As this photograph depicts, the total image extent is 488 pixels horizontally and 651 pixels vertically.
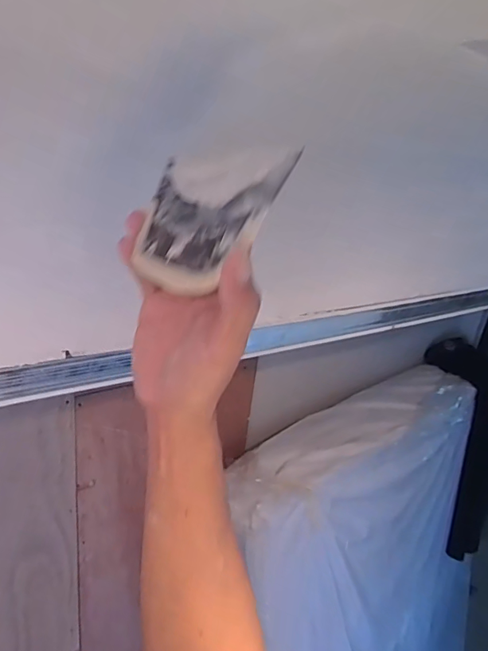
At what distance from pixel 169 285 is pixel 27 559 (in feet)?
3.58

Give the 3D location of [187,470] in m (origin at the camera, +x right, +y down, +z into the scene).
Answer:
(-0.042, 0.103, 0.316)

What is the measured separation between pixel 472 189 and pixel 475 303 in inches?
18.61

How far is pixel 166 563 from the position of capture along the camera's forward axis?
0.32 m

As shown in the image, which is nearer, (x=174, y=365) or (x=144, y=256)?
(x=174, y=365)

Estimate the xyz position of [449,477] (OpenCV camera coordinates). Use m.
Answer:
(0.742, 0.562, 1.753)

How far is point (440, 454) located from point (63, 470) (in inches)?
49.75

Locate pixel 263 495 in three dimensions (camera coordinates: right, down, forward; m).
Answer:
(0.040, 0.411, 1.093)

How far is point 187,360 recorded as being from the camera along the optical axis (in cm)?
28.5

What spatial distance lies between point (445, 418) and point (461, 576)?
1.04 m

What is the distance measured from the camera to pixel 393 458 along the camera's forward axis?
55.20 inches

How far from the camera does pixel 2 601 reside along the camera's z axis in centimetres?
106.0

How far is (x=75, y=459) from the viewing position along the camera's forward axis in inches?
41.22

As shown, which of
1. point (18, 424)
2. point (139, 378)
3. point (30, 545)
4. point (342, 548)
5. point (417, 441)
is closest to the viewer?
point (139, 378)

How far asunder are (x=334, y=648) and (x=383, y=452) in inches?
22.55

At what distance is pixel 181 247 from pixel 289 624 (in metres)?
1.15

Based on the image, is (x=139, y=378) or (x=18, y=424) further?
(x=18, y=424)

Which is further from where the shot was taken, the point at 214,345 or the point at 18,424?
the point at 18,424

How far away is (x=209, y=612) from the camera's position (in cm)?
32.3

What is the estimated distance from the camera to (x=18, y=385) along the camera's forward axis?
54.8cm

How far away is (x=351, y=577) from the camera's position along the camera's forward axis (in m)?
1.35

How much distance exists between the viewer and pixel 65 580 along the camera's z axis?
115.0cm

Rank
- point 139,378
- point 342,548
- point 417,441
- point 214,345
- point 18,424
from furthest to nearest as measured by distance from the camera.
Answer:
1. point 417,441
2. point 342,548
3. point 18,424
4. point 139,378
5. point 214,345
